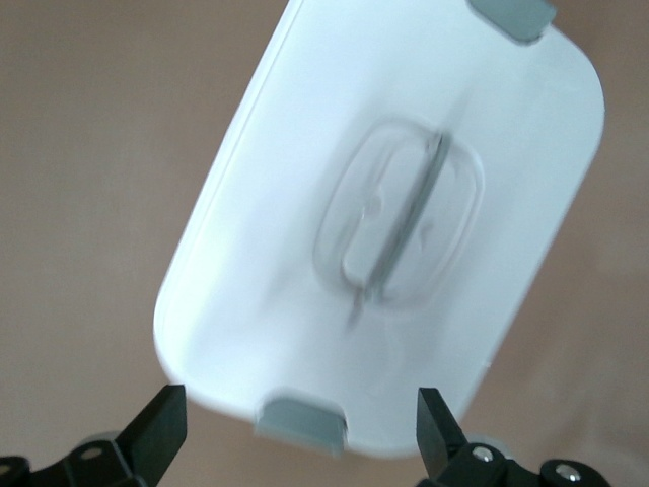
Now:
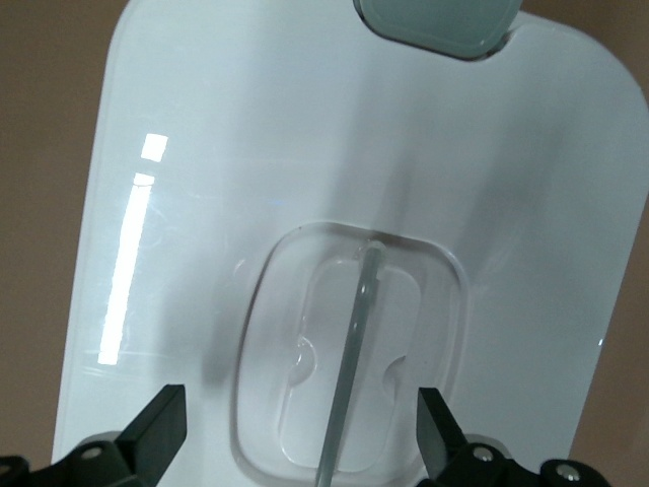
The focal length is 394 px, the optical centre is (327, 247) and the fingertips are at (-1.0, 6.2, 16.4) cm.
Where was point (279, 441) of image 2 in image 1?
[344, 257]
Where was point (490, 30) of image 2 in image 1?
[534, 25]
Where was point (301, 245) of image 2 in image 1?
[391, 129]
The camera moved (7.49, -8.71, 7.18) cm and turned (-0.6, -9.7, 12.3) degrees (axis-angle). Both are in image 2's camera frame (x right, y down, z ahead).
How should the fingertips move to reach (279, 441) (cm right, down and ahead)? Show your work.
Same point in image 1: (344, 257)
Lens distortion: small
With the camera's turn undone = (344, 257) rotated by (0.6, 9.7, -12.3) degrees = (413, 242)
Disparity in y = 242 - 441 = -199 px
Pixels from centre = 242 - 247 = -5 px
Depth = (focal length × move down - pixels from centre × move ahead) / disparity = (394 × (-8.71) - (-5) × 7.18) / (-199) = (-3431.74 - (-35.9)) / (-199) = -3395.84 / (-199) = 17.1 cm
Right of the camera = (x - centre x) × depth / focal length = (279 - 327) × 17.1 / 394 = -2.1 cm
Down from the camera = (y - centre y) × depth / focal length = (441 - 247) × 17.1 / 394 = 8.4 cm
From the fingertips = (right, down, depth) - fingertips = (-2.1, 8.4, 17.1) - (-1.0, 6.2, 16.4) = (-1.1, 2.2, 0.7) cm
Between the fingers? no
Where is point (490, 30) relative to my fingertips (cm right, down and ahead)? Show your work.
Same point in image 1: (534, 25)
Lens distortion: small
With the camera's turn undone = (534, 25) rotated by (0.6, 9.7, -12.3) degrees = (568, -54)
Disparity in y = -54 - 30 = -84 px
Pixels from centre = -54 - 247 = -301 px
Depth = (focal length × move down - pixels from centre × move ahead) / disparity = (394 × (-8.71) - (-301) × 7.18) / (-84) = (-3431.74 - (-2161.18)) / (-84) = -1270.56 / (-84) = 15.1 cm
Right of the camera = (x - centre x) × depth / focal length = (490 - 327) × 15.1 / 394 = 6.2 cm
Down from the camera = (y - centre y) × depth / focal length = (30 - 247) × 15.1 / 394 = -8.3 cm
From the fingertips = (right, down, depth) - fingertips = (6.2, -8.3, 15.1) - (-1.0, 6.2, 16.4) = (7.2, -14.5, -1.3) cm
Between the fingers? no
